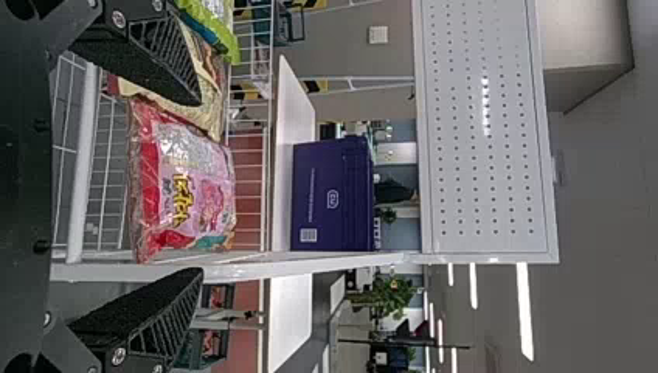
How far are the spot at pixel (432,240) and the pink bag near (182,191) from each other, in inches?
My estimate is 13.8 inches.
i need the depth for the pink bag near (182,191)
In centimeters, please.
It's roughly 38.7 centimeters from the lens.
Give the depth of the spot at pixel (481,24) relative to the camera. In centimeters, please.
Its depth is about 54.0 centimeters.
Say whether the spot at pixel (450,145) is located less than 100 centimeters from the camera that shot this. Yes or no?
Yes
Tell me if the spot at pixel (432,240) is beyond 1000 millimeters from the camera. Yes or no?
No
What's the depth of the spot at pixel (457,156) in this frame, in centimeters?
Somewhere near 51.4 centimeters.
